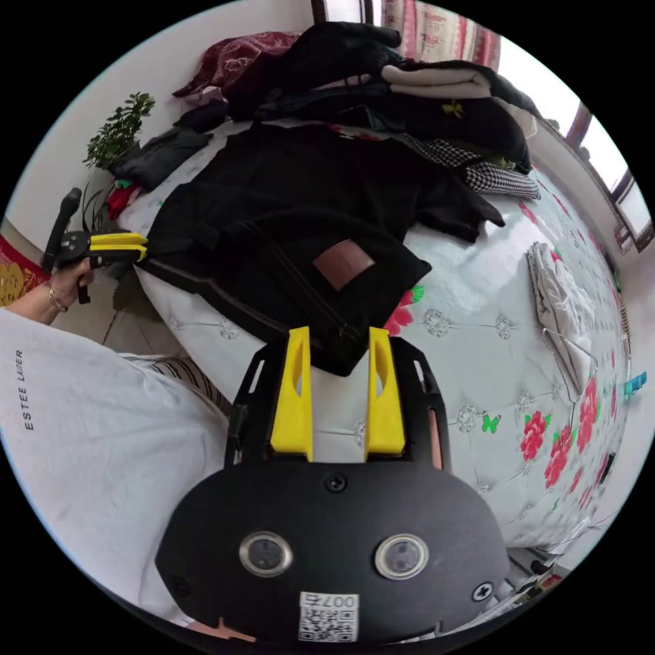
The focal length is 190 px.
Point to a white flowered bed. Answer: 477,327
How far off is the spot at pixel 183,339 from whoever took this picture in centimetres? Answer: 23.4
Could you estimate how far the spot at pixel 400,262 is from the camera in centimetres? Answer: 20.6
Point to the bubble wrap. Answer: bubble wrap not visible
